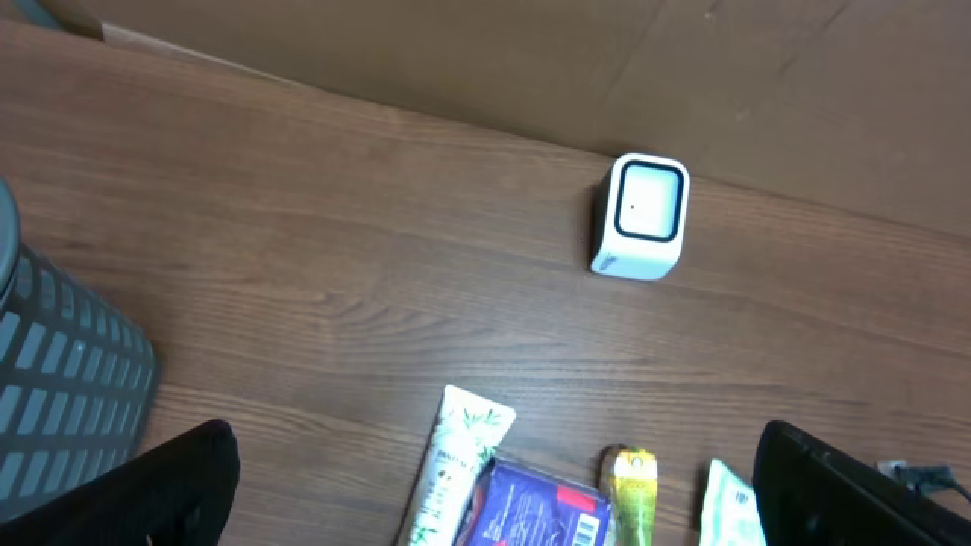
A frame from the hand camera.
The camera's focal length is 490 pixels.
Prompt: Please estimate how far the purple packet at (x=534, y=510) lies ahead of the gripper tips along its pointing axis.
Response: 22.9 centimetres

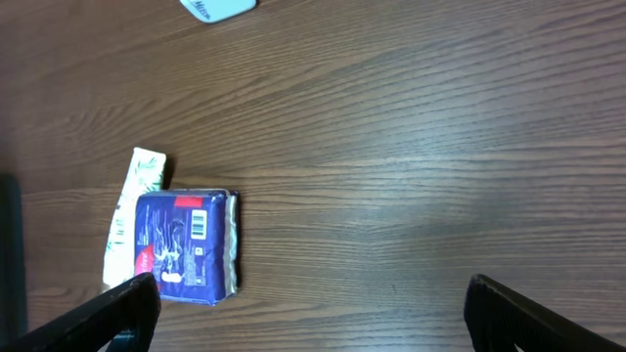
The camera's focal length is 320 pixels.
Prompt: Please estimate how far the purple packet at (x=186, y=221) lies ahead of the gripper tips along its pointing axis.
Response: 24.3 centimetres

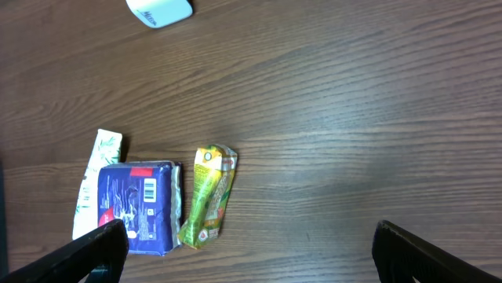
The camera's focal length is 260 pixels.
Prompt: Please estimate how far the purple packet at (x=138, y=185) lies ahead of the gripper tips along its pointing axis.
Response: 23.7 centimetres

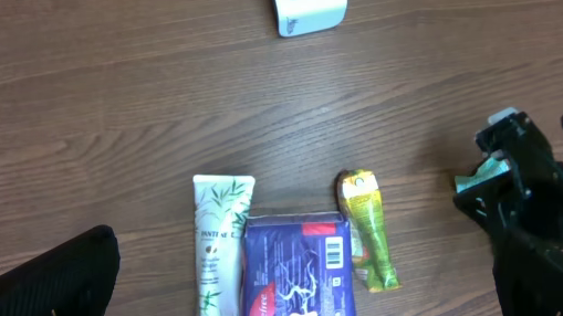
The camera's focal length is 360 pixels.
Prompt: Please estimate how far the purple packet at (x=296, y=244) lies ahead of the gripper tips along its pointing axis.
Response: 22.0 centimetres

